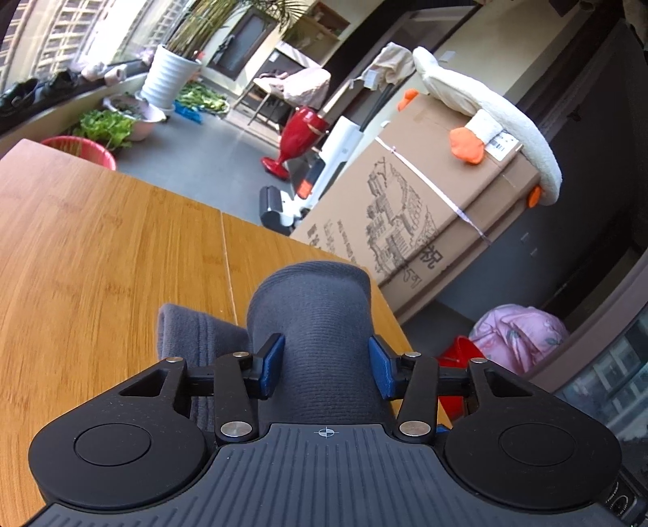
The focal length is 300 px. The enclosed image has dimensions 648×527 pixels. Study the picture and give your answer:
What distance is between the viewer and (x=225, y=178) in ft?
5.179

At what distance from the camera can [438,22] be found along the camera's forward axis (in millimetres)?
2230

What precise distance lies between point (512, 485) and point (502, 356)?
4.488 ft

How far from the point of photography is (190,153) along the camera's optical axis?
1507mm

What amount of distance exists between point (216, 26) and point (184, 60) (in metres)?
0.307

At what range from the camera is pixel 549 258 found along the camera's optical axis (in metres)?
2.108

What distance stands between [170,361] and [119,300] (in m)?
0.124

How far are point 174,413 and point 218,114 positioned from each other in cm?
277.0

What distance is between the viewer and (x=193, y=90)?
2.223 m

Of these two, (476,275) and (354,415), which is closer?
(354,415)

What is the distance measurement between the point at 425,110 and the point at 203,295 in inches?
30.38

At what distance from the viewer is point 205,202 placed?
4.221 ft

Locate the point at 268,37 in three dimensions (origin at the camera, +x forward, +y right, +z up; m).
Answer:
(2.732, -0.651, 2.679)

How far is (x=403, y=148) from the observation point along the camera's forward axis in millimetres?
745

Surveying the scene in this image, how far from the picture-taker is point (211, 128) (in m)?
1.956

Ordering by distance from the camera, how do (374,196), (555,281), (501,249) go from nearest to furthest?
(374,196) < (501,249) < (555,281)

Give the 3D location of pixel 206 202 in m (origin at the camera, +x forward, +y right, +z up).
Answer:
(1.286, -0.538, 0.300)

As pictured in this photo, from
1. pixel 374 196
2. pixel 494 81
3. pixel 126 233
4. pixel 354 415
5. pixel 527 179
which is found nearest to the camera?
pixel 354 415

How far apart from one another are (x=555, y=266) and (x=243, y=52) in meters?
3.985

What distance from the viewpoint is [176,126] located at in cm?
162.4

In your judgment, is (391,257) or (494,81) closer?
(391,257)

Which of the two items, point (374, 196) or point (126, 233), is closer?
point (126, 233)

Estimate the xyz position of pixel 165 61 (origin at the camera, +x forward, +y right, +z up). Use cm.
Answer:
(122.3, -88.3, 114.8)
